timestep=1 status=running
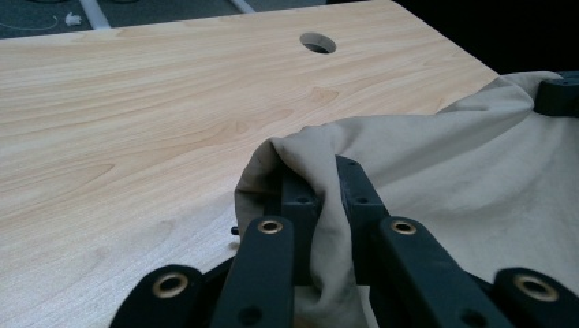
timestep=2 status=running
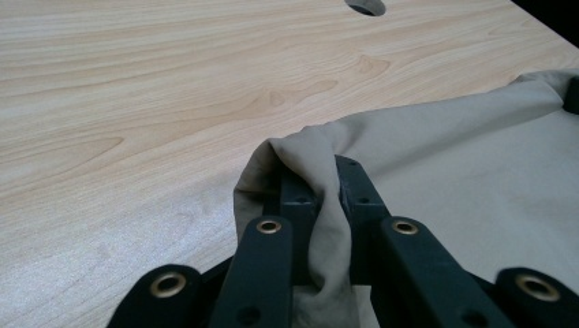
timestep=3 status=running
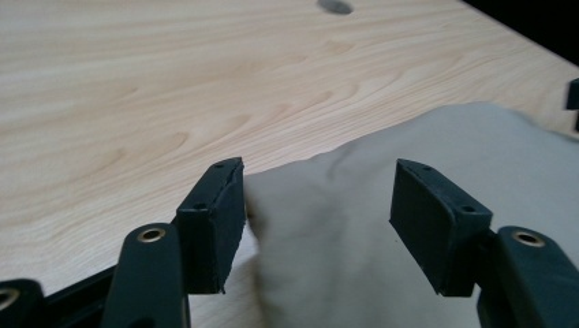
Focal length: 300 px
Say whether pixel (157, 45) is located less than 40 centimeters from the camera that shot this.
Yes.
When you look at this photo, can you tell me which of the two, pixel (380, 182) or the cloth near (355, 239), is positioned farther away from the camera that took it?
Pixel (380, 182).
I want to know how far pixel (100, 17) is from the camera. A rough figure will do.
29 centimeters.
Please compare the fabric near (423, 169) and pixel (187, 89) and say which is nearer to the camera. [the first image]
The fabric near (423, 169).
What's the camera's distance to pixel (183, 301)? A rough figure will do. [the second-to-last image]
6 centimeters.
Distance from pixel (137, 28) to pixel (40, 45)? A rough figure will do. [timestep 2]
6 centimeters.
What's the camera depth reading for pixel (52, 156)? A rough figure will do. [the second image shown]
16 centimeters.
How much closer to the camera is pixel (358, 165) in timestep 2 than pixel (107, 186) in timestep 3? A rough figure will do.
6 centimeters.
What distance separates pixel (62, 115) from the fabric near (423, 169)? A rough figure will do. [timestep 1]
27 centimeters.
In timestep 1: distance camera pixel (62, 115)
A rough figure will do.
23 centimeters.
